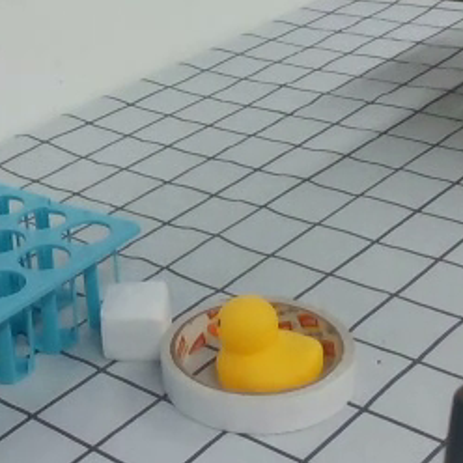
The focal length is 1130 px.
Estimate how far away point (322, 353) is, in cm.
53.3
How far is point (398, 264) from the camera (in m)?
0.647
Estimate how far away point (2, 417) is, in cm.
54.1
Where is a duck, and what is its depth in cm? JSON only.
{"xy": [264, 359], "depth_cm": 52.6}
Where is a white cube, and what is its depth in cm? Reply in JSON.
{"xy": [135, 318], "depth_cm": 56.6}
